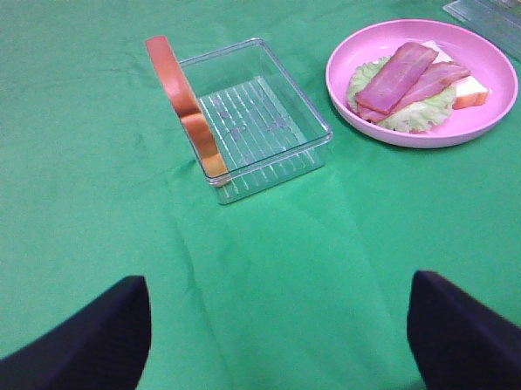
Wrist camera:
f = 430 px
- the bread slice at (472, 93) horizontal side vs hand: Right
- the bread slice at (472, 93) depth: 48 centimeters
